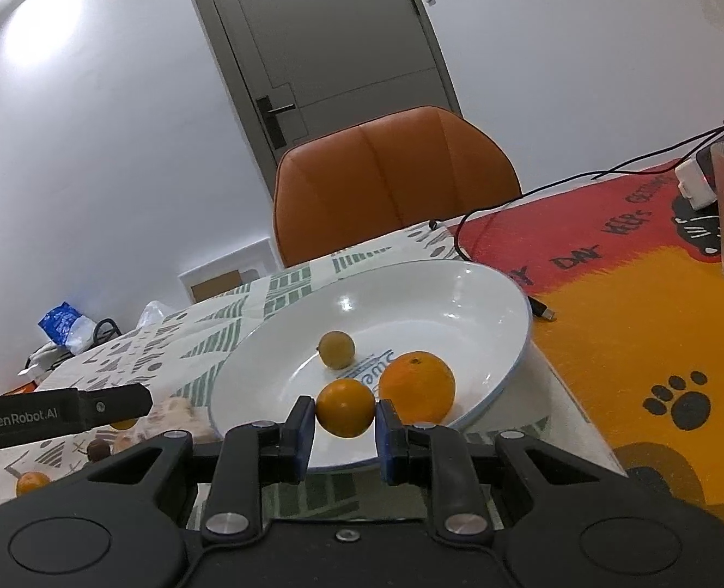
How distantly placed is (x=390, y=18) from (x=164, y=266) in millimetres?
1523

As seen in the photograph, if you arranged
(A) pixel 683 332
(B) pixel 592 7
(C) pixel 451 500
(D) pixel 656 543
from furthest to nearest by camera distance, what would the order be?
(B) pixel 592 7, (A) pixel 683 332, (C) pixel 451 500, (D) pixel 656 543

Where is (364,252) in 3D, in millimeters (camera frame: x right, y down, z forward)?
(4, -52, 509)

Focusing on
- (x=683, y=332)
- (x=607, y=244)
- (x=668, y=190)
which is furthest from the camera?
(x=668, y=190)

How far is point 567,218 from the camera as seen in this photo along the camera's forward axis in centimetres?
42.4

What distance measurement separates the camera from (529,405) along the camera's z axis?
196mm

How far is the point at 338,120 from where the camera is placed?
63.15 inches

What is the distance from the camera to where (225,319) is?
1.515ft

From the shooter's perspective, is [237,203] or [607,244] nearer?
[607,244]

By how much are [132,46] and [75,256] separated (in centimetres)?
106.6

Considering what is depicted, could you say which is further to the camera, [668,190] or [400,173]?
[400,173]

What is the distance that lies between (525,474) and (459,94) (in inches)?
69.93

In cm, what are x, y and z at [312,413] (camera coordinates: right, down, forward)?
(-1.5, 3.7, 12.2)

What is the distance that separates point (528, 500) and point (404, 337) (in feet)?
0.765

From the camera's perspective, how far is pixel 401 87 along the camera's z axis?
157.6 centimetres

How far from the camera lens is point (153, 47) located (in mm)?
1374

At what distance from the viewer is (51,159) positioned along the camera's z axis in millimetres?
1478

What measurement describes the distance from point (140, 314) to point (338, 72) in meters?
1.470

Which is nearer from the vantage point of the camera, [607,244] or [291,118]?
[607,244]

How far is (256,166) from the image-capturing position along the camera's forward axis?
5.393 ft

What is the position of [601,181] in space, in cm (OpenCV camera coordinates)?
(34.8, -16.7, 50.2)

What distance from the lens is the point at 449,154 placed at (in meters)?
0.779

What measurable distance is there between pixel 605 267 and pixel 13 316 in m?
2.660
